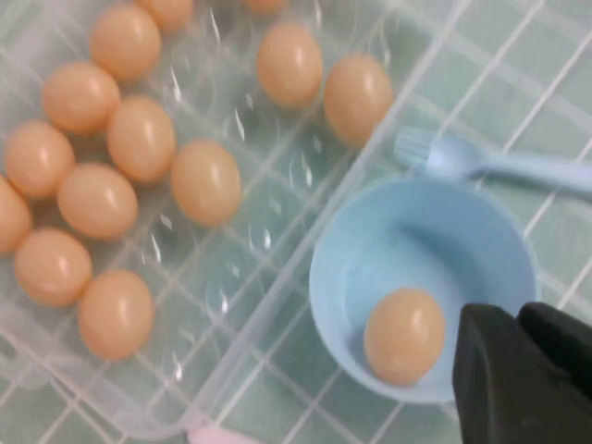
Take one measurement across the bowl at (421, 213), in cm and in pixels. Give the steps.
Actual size ≈ 12.6 cm
Edges: (344, 369), (485, 193)
Size in the image = √((485 - 344)² + (369 - 193)²) = 226 px
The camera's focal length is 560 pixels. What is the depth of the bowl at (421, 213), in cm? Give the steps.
Distance = focal length × actual size / size in the image = 560 × 12.6 / 226 = 31.2 cm
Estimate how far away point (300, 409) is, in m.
0.344
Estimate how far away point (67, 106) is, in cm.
37.5
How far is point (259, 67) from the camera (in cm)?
37.1
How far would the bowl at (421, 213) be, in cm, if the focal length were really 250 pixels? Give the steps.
Distance = focal length × actual size / size in the image = 250 × 12.6 / 226 = 13.9 cm
